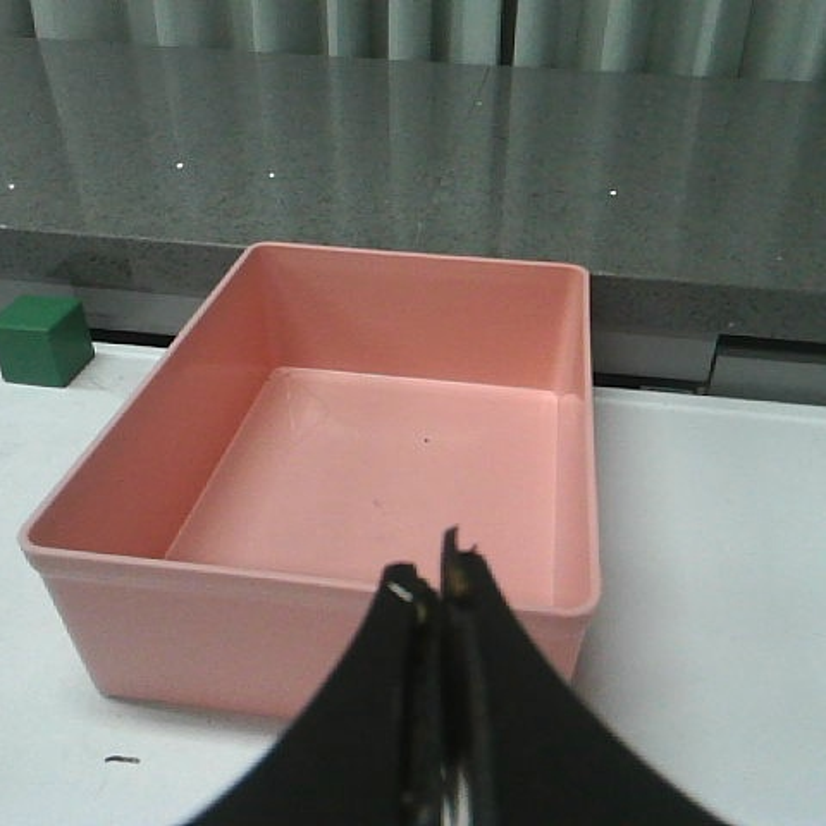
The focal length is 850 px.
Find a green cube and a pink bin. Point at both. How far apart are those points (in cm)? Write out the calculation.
Green cube: pixel (42, 345), depth ≈ 60.7 cm
Pink bin: pixel (355, 403), depth ≈ 60.7 cm
Difference in the image plane ≈ 22.6 cm
Depth difference = 60.7 - 60.7 = 0.0 cm
Distance = sqrt(difference in the image plane^2 + depth difference^2) = sqrt(22.6^2 + 0.0^2) = 22.6 cm
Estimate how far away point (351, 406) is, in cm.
60.2
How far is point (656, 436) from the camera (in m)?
0.588
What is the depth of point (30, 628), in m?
0.442
